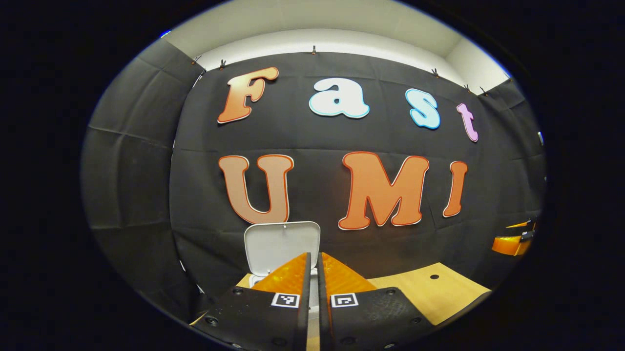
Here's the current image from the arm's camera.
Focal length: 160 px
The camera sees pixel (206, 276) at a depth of 0.543 m.
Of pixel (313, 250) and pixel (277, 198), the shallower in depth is pixel (313, 250).
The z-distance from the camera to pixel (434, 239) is 0.553 m.
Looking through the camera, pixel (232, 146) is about 0.577 m away.
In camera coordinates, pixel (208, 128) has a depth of 0.590 m.
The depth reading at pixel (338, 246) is 0.574 m.
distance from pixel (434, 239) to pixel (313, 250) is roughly 0.634 m
